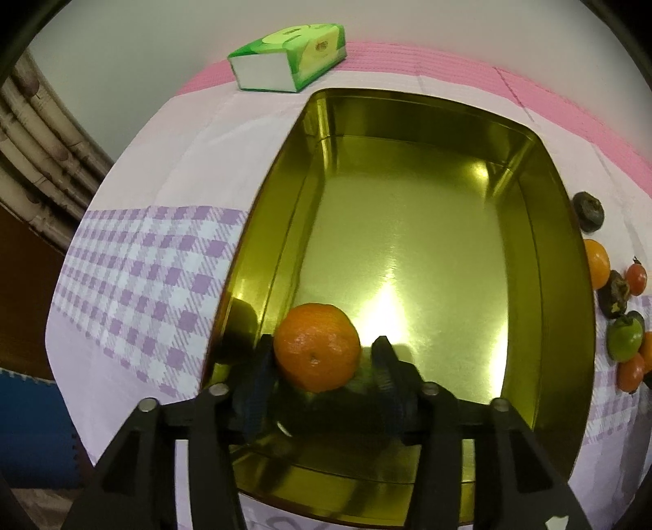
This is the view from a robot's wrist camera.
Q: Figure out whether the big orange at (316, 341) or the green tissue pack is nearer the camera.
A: the big orange
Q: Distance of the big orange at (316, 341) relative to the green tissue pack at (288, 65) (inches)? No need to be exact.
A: 11 in
